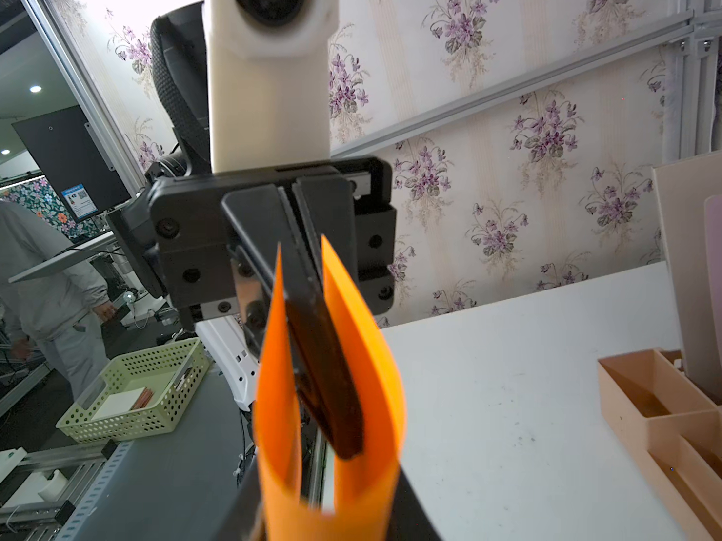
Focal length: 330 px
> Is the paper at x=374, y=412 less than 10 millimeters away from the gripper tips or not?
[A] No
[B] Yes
A
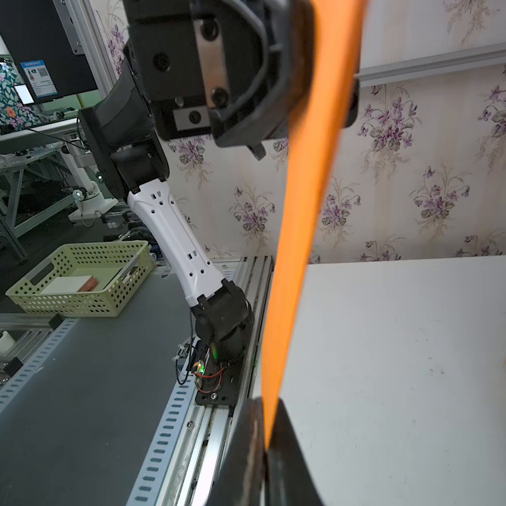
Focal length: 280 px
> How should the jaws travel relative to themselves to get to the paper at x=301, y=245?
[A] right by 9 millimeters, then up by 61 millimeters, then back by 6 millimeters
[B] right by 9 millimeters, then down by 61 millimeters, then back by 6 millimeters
A
